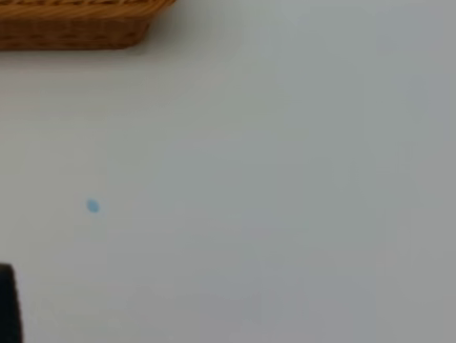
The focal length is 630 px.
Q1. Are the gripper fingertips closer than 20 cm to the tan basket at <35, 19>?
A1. no

